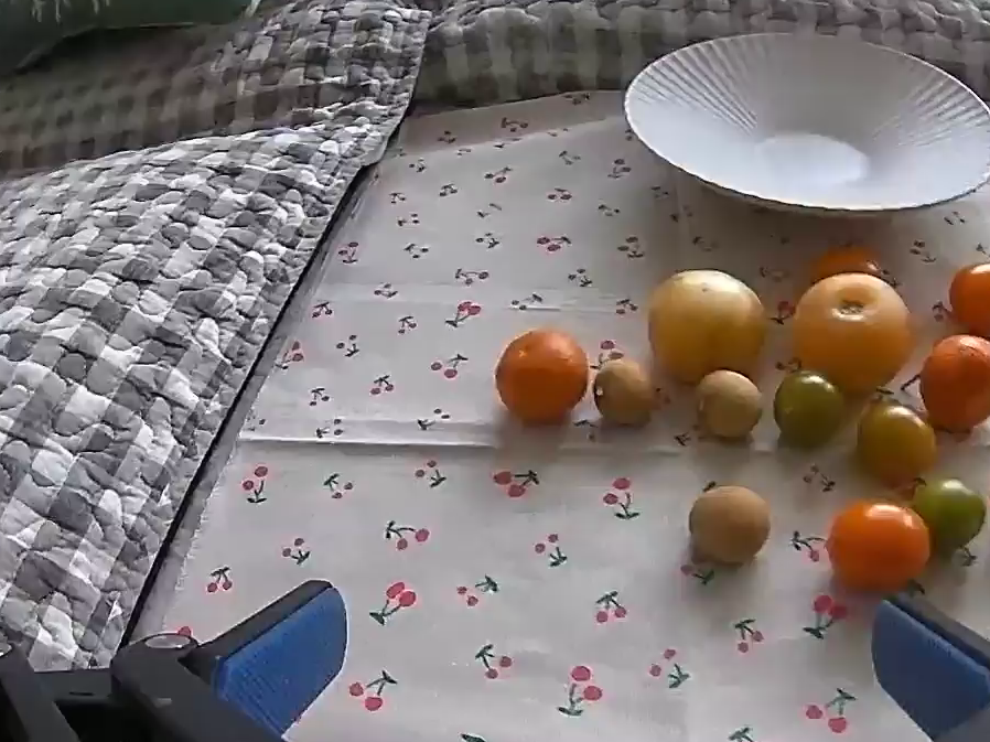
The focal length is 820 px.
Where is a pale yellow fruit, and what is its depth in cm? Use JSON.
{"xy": [703, 315], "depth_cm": 33.0}
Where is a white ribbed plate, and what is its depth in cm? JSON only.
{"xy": [789, 121], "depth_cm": 47.5}
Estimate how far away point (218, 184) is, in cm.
39.7
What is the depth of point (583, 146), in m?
0.481
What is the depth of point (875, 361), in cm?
31.5
